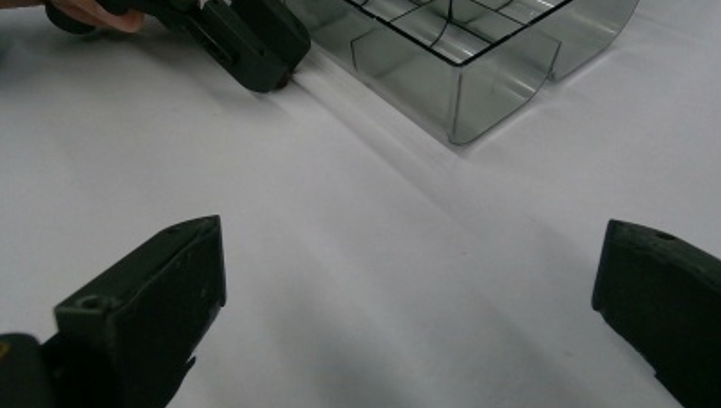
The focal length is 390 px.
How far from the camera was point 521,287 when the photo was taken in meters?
0.12

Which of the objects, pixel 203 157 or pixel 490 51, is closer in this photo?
pixel 490 51

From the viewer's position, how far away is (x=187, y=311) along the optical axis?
68 mm

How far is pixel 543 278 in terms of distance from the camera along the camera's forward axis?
0.12 m

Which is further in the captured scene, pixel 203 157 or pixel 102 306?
pixel 203 157

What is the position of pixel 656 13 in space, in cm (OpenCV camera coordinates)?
(15.7, -10.1, 20.3)

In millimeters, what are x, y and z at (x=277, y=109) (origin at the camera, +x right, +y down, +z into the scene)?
(-39, -45, 187)

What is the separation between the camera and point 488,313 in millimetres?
121

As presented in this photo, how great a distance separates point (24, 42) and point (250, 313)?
10.09 inches

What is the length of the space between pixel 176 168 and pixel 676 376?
6.95 inches

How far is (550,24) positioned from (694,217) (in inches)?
3.31

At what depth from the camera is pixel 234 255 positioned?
0.468 feet

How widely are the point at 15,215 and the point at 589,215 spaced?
22.7cm

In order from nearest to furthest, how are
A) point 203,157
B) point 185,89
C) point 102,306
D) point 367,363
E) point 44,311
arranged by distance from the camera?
point 102,306
point 367,363
point 44,311
point 203,157
point 185,89

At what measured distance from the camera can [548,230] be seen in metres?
0.14

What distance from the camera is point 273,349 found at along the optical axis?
12.2cm

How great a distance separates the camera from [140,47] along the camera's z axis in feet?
0.77

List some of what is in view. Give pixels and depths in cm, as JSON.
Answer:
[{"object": "box", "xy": [501, 87], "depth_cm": 14.7}]
